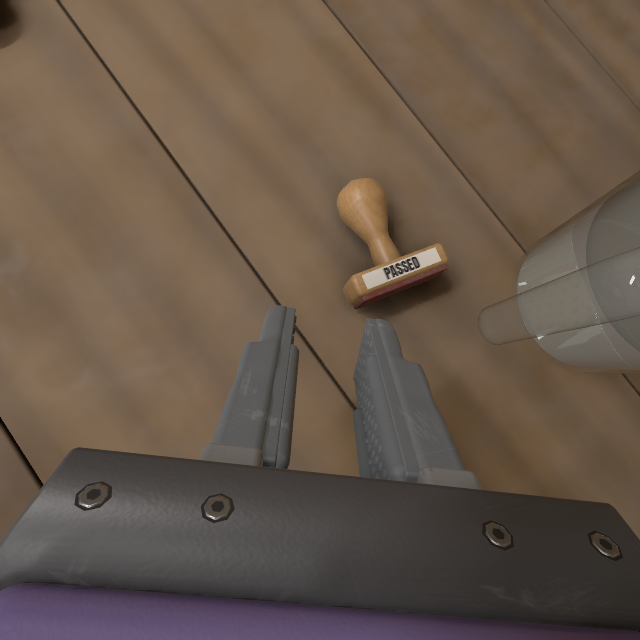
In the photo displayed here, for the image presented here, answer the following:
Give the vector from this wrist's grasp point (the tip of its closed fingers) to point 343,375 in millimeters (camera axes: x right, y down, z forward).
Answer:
(12, 26, 88)

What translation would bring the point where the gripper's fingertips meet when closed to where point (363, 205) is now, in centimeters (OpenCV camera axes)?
(2.4, -7.9, 7.8)

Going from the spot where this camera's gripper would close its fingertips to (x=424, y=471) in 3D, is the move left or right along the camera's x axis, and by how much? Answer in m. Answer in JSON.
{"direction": "right", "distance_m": 0.020}

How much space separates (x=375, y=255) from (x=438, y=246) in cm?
3.8

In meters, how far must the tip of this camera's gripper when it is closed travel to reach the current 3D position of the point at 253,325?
0.097

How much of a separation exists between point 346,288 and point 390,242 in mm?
39

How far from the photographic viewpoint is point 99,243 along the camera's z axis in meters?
0.238

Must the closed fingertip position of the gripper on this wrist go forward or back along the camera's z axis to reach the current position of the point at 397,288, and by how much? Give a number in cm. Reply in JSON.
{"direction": "forward", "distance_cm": 7.4}

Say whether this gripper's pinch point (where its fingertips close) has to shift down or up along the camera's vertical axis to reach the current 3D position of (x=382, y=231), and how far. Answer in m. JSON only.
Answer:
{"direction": "up", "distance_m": 0.064}

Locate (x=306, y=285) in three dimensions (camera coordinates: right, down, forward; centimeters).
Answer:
(-0.9, -2.2, 24.9)

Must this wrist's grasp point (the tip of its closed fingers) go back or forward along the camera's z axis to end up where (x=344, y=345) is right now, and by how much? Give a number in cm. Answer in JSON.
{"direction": "forward", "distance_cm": 9.1}

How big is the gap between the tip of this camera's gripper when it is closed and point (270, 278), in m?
0.106

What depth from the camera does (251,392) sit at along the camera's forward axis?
0.096 m

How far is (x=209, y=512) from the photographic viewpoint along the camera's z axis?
0.055 meters

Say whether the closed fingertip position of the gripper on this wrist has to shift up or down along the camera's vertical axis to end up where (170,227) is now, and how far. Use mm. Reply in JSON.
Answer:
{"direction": "up", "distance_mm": 68}

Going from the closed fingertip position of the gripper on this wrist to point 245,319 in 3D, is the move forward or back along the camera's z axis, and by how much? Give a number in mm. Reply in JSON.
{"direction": "forward", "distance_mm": 87}

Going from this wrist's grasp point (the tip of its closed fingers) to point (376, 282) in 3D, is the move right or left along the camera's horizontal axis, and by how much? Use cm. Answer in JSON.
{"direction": "right", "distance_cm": 3.0}

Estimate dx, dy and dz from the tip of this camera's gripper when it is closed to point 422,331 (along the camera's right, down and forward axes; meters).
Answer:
(0.065, -0.002, 0.099)

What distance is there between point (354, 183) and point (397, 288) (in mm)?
70

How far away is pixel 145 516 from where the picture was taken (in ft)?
0.177
